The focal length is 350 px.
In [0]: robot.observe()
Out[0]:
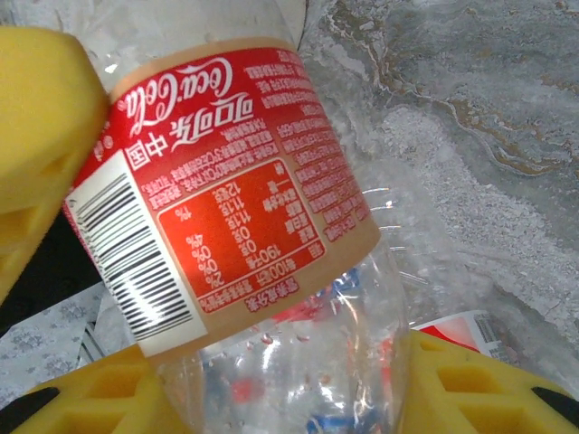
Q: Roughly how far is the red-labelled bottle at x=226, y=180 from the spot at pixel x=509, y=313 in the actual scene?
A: about 213 mm
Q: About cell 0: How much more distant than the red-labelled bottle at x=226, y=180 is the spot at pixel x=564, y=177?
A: about 142 mm
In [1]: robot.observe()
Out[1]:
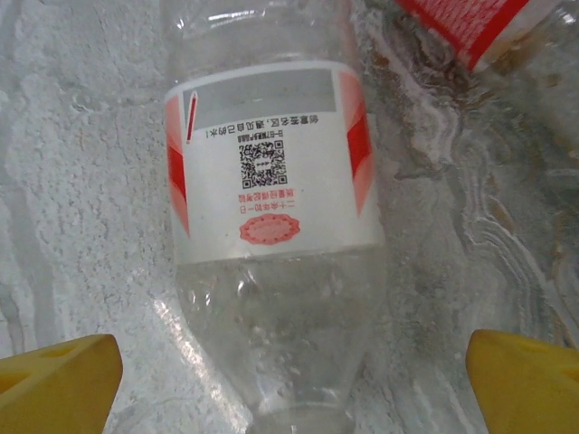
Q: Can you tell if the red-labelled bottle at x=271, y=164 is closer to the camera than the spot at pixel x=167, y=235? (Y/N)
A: Y
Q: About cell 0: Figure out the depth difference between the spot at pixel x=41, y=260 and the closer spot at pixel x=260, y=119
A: about 58 mm
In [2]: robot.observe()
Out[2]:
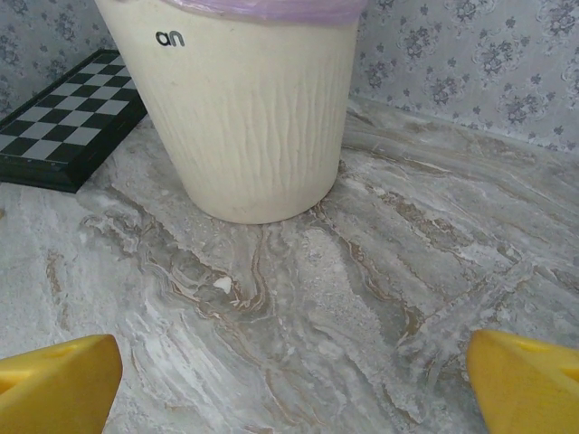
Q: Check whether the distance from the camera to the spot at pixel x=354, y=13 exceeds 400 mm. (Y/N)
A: N
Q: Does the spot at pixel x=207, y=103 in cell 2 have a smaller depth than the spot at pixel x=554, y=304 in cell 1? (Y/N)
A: N
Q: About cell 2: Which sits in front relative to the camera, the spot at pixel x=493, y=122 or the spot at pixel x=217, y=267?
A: the spot at pixel x=217, y=267
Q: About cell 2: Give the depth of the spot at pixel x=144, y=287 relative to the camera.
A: about 388 mm
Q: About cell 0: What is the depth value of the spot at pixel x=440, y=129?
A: about 258 mm
